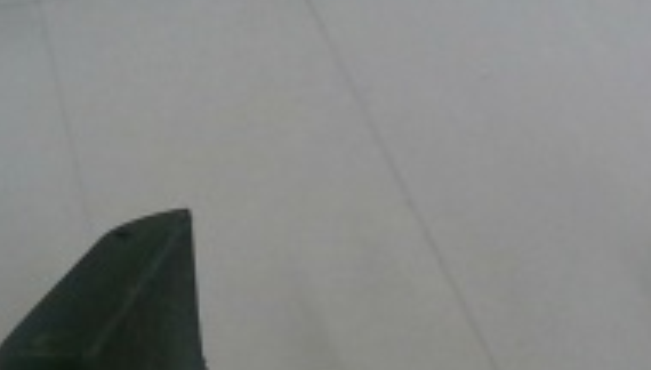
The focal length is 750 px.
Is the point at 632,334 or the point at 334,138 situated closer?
the point at 632,334

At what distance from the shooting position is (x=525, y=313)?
0.664ft

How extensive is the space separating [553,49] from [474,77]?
35mm

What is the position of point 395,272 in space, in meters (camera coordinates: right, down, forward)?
(0.020, 0.025, 0.209)

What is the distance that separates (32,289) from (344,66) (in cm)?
12.2

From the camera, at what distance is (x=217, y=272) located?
0.206 m

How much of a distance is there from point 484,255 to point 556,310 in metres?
0.026

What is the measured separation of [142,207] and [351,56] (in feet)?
0.295

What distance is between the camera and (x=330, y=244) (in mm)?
213

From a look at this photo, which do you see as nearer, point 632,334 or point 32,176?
point 632,334

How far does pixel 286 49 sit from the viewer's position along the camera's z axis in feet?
0.852

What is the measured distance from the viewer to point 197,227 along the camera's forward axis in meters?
0.215

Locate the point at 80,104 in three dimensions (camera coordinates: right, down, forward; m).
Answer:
(-0.077, -0.025, 0.240)

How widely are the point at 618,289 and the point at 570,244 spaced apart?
0.019 metres

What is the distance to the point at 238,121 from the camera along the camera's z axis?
240mm

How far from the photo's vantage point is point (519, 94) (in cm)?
25.4

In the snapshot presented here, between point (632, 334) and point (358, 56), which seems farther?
point (358, 56)

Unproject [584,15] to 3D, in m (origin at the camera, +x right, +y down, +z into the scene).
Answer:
(0.098, -0.064, 0.280)

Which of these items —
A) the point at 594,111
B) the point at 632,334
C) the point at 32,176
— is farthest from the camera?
the point at 594,111

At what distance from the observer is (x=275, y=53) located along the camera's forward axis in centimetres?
25.9

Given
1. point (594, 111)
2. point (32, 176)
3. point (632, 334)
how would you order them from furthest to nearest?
point (594, 111), point (32, 176), point (632, 334)

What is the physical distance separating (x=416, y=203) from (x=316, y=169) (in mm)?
32

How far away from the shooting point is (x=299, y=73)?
25.4 cm
